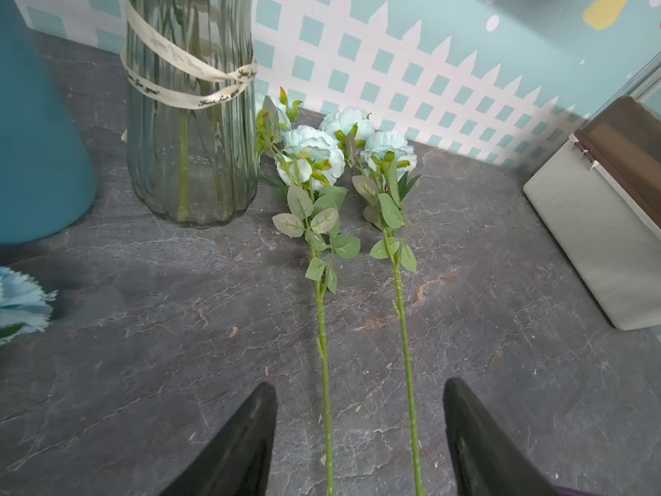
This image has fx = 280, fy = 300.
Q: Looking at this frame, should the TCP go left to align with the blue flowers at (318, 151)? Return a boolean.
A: True
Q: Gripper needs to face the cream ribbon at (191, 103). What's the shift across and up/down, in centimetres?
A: Move 10.3 cm to the left and 8.2 cm up.
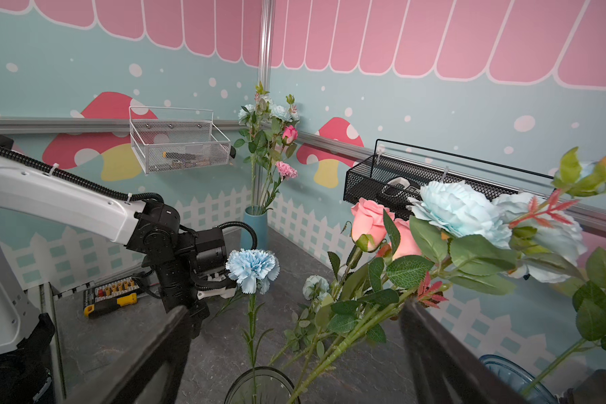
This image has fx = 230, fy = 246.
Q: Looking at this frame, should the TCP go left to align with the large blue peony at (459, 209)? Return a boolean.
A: False
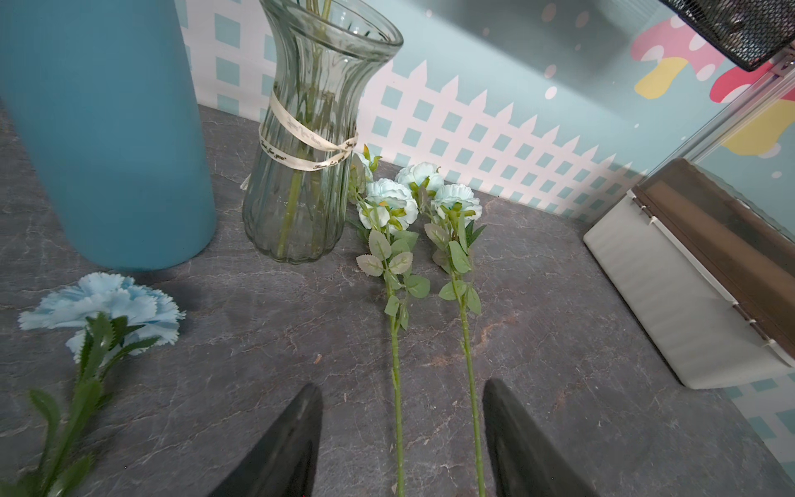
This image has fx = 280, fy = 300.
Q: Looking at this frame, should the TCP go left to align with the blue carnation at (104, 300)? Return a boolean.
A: True
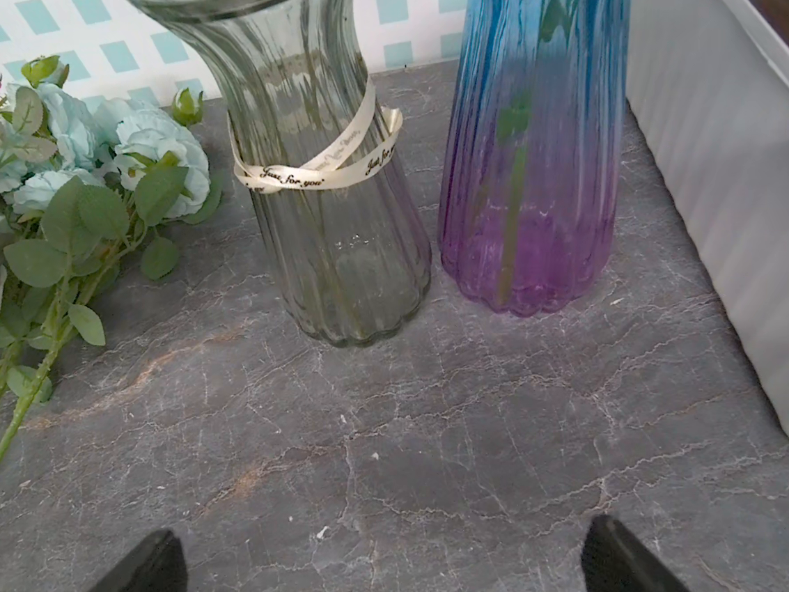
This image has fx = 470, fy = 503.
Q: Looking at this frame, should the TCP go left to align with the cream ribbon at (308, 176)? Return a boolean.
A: True
